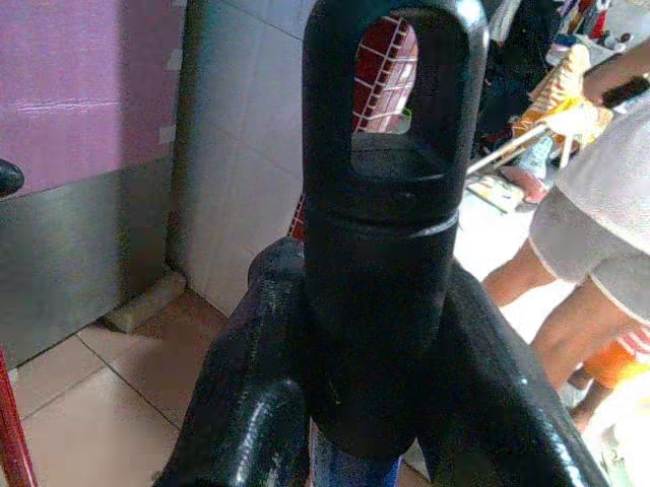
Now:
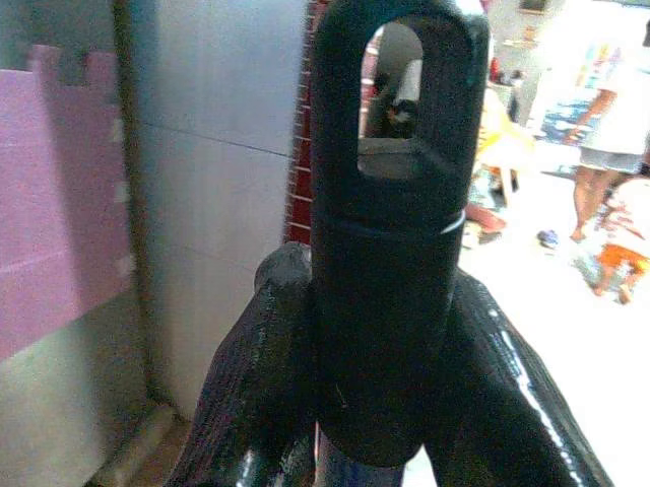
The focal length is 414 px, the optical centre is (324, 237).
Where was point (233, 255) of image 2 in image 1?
[268, 150]
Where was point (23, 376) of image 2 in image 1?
[63, 209]
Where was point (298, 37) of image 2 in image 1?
out of view
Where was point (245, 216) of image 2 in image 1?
[287, 115]
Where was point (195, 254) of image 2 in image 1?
[233, 140]
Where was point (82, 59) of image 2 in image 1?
out of view
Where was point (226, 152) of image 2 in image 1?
[284, 44]
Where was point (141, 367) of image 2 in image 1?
[164, 233]
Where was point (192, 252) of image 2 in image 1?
[230, 138]
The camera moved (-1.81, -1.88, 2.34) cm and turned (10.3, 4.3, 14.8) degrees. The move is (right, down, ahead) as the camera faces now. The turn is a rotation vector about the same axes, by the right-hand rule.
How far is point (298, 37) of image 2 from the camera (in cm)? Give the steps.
Match in image 1: out of view, so can't triangulate
Depth ≈ 63.8 cm
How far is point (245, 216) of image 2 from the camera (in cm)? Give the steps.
Match in image 1: (287, 115)
Lens distortion: small
Without the rotation = (287, 115) rotated by (-10.3, -4.3, -14.8) degrees = (237, 208)
Disparity in x = 237 − 245 = -8 px, too small to triangulate
Depth ≈ 79.7 cm
